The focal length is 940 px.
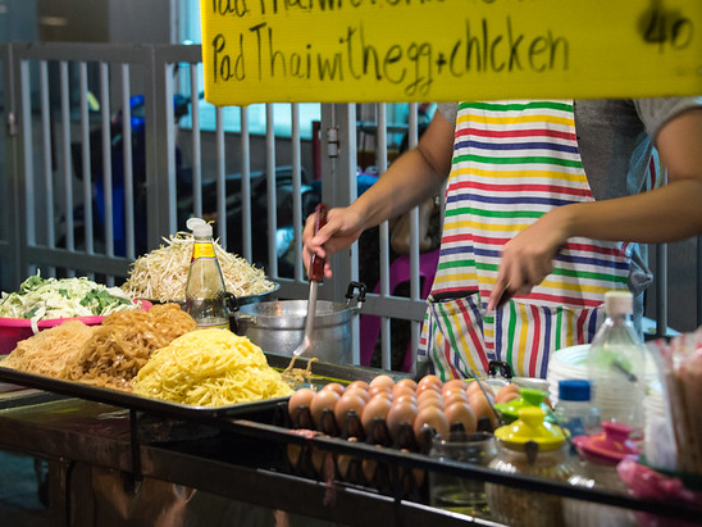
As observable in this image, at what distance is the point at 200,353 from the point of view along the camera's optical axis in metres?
1.82

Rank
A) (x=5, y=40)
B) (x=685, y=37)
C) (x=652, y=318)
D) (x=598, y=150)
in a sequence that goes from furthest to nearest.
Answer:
(x=5, y=40) > (x=652, y=318) > (x=598, y=150) > (x=685, y=37)

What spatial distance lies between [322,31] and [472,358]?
3.59 ft

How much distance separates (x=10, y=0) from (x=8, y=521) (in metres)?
5.04

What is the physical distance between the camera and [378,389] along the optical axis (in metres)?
1.65

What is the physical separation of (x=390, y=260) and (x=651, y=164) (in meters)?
2.25

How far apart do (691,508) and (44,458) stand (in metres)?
1.45

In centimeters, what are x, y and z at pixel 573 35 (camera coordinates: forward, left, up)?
(128, -30, 31)

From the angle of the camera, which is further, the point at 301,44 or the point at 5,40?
the point at 5,40

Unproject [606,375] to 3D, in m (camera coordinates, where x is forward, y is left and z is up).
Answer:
(1.46, -0.40, -0.17)

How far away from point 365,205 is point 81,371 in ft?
2.70

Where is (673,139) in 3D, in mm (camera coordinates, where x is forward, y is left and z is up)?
(1775, -606, 234)

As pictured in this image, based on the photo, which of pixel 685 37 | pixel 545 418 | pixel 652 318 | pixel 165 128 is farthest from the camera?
pixel 165 128

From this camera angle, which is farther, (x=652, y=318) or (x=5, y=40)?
(x=5, y=40)

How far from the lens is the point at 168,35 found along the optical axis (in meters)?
7.07

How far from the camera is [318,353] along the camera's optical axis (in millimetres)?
2282

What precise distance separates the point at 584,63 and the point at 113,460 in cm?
122

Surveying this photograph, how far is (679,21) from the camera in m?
1.19

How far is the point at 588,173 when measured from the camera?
7.11 feet

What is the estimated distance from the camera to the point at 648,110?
1.86 m

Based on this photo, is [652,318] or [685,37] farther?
[652,318]

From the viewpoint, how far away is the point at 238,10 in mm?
1616

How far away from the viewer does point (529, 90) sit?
1.31 m
